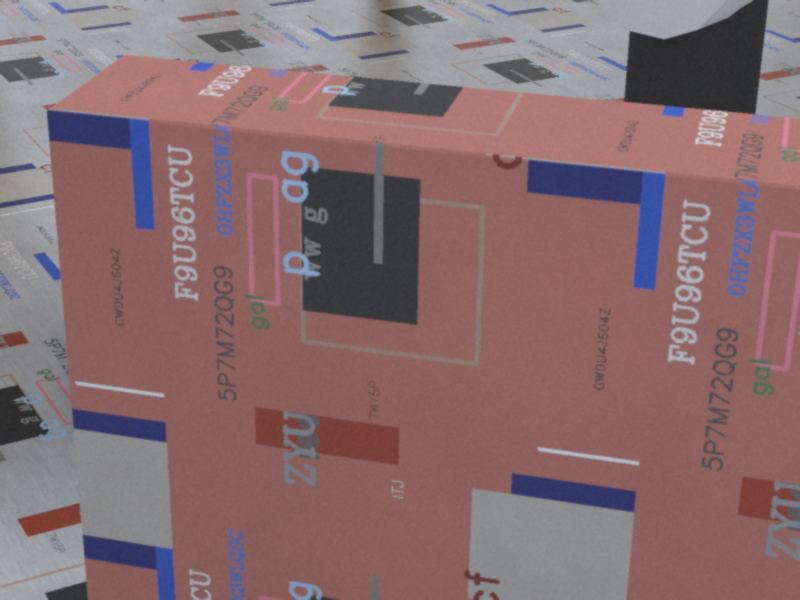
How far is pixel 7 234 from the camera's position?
90.8cm

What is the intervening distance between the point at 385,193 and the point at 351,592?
0.467 feet

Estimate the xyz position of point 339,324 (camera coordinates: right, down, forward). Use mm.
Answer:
(-18, 7, 487)

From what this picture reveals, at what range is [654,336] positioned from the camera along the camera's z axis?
0.463 m

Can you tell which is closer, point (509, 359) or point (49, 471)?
point (509, 359)

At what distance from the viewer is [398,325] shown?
0.482m

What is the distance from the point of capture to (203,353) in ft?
1.654

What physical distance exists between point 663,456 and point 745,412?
29 mm

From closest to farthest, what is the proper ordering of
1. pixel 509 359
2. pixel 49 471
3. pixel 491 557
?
pixel 509 359 < pixel 491 557 < pixel 49 471

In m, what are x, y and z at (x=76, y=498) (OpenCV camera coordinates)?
(-0.133, 0.082, 0.666)

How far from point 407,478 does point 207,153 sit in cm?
11.9

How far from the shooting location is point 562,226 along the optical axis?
45.6 cm

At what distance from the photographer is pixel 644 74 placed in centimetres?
89.3

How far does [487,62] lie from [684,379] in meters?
0.769

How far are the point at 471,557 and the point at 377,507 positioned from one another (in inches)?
1.33

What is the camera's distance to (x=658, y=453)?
47.9cm

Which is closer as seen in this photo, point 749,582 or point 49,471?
point 749,582

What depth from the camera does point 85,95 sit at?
0.493 meters

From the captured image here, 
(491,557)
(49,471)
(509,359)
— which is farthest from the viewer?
(49,471)

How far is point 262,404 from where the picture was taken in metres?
0.507

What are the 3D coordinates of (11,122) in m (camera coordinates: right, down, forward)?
(-0.258, -0.118, 1.074)

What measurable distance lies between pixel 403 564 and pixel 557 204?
137mm
